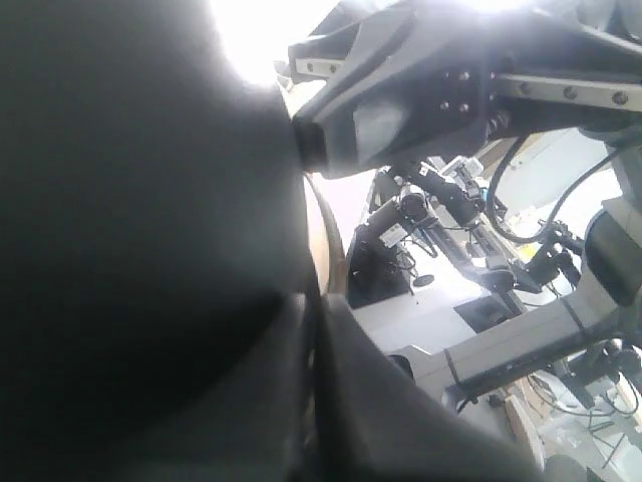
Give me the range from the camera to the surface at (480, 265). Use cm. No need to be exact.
Roughly 117cm from the viewpoint.
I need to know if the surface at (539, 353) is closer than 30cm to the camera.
no
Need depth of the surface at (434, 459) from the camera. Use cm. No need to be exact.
The surface at (434, 459) sits about 5cm away.
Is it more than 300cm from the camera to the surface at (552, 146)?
yes
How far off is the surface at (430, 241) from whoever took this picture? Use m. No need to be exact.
Close to 1.20m.
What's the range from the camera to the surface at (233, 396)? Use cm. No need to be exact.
7cm or so.
